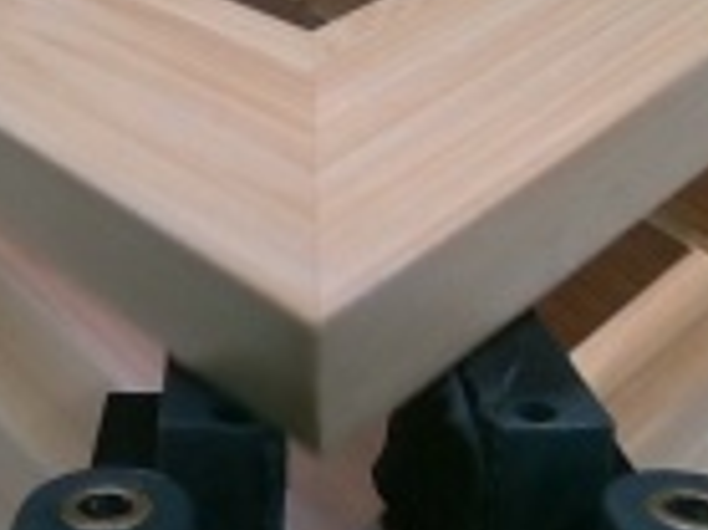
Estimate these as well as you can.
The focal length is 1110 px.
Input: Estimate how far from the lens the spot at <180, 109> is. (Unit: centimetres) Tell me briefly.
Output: Roughly 8.4 centimeters from the viewpoint.
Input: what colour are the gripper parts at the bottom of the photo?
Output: they're a dark, bluish black.
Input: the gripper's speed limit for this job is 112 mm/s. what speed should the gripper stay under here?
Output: 112 mm/s
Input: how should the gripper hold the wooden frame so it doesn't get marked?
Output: gently, with light even pressure
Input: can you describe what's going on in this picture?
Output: a corner of a pale wooden frame fills most of the view, with a mitred seam running down to its point. dark gripper parts with round metal-ringed holes sit below it, and there are more light and brown wooden surfaces behind. the photo is a bit blurry.
